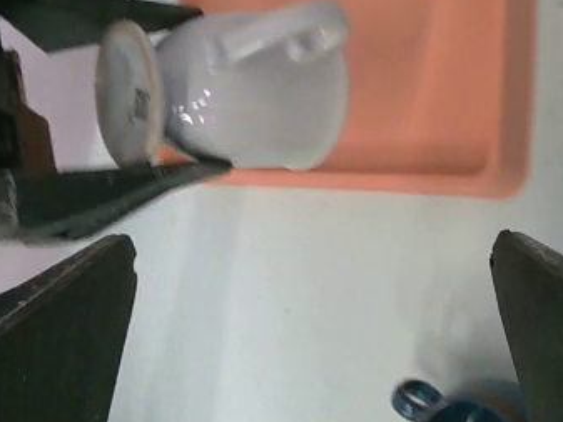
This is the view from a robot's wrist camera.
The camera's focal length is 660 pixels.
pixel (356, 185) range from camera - 20 in
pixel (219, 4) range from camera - 25 in
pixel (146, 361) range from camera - 27 in
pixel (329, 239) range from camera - 21 in
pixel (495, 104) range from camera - 16 in
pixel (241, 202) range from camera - 24 in
